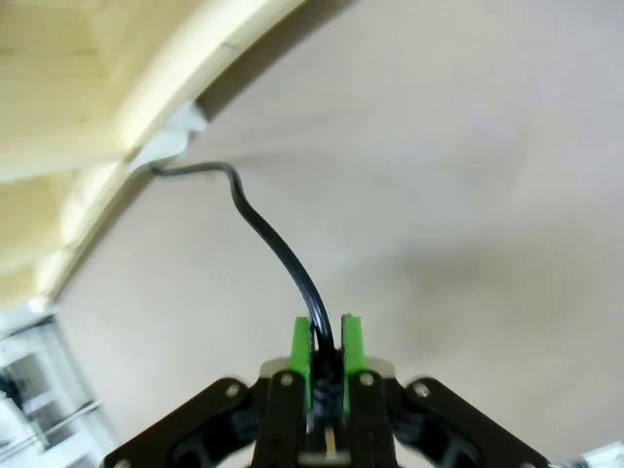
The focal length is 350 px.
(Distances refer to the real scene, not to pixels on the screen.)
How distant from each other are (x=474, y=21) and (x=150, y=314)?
44.1cm

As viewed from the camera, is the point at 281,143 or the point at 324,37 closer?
the point at 324,37

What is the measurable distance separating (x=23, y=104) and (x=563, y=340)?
16.30 inches

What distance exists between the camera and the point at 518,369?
0.212m

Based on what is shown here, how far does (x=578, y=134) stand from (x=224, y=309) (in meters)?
0.326

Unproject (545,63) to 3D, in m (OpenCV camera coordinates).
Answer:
(0.142, -0.109, 0.162)

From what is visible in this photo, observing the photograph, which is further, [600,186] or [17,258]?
[17,258]

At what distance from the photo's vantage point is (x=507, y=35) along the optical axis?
16.9 cm

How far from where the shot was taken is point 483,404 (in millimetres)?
230

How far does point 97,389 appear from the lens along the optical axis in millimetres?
586

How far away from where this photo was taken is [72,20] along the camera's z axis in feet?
0.735

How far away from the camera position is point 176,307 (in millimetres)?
370

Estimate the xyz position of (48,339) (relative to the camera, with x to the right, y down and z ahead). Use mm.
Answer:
(-2729, 1005, 2819)

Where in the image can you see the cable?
[274,244]

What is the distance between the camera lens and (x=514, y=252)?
7.88 inches

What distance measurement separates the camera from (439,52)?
192mm

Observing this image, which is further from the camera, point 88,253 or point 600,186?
point 88,253

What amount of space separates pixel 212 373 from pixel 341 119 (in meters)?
0.301
